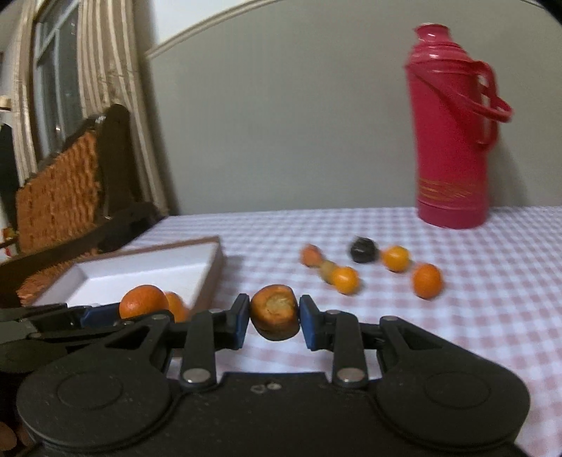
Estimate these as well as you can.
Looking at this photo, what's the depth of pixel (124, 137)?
Close to 26.5 inches.

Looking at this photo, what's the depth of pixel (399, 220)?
Close to 17.7 inches.

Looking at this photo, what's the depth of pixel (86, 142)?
Close to 25.1 inches.

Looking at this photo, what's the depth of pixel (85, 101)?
Close to 27.0 inches.

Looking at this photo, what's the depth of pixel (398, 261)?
Close to 11.6 inches.

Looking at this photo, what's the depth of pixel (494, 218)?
Close to 14.6 inches.

